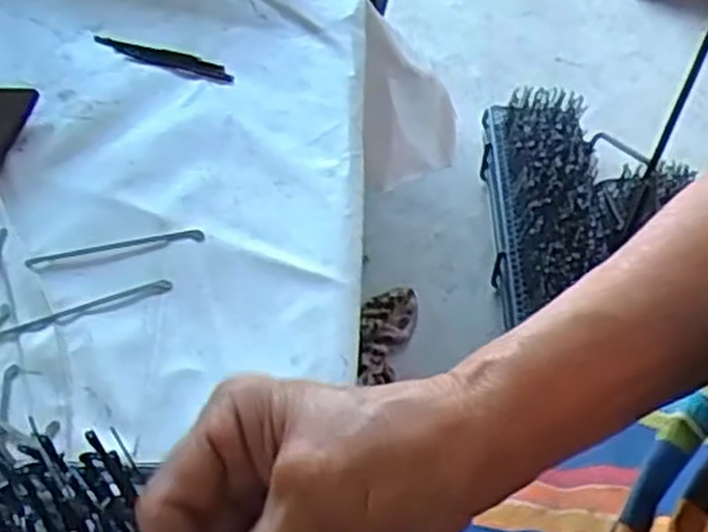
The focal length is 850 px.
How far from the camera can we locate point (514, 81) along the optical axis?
65.38 inches

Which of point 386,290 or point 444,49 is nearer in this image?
point 386,290

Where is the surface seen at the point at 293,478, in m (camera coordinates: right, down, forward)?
(-0.018, 0.064, 0.256)

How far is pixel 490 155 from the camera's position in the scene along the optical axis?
1318mm

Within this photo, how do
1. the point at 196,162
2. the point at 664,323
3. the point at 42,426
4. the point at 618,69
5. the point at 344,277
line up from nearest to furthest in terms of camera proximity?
the point at 664,323, the point at 42,426, the point at 344,277, the point at 196,162, the point at 618,69

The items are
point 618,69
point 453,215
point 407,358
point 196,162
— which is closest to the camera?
point 196,162

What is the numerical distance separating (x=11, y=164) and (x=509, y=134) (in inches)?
33.87

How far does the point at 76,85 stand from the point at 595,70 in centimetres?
114.8

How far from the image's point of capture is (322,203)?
577mm

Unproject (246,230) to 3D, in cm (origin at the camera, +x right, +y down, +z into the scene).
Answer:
(-7.1, -2.4, 56.3)

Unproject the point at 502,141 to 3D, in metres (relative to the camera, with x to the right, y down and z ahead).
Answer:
(0.230, -0.193, 1.311)

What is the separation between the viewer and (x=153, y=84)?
0.66m

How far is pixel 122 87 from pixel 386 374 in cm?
56.7

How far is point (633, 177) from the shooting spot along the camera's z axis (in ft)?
4.03

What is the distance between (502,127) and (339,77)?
724mm

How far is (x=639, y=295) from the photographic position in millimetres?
298

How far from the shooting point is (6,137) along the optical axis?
61.0 centimetres

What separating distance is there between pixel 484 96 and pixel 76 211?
1178 mm

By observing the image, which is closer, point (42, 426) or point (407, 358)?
point (42, 426)

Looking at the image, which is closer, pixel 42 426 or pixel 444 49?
pixel 42 426

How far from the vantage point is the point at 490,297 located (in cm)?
122.2

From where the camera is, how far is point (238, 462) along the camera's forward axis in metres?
0.27

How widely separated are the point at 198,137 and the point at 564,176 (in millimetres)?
703
